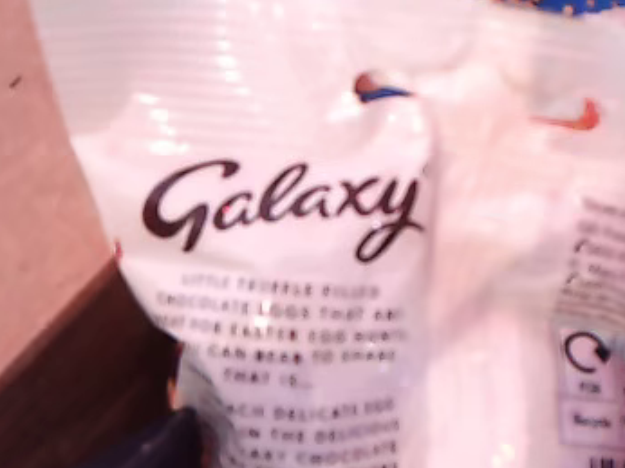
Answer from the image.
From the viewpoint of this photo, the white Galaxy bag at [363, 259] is 4 in away.
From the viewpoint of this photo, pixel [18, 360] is 5 in away.
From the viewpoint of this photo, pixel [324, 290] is 4 in away.
